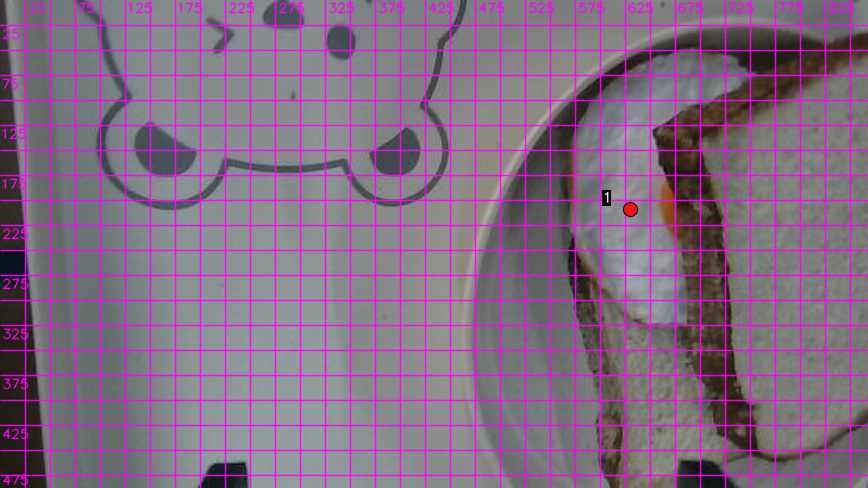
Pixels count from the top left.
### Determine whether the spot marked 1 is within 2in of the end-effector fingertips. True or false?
False.

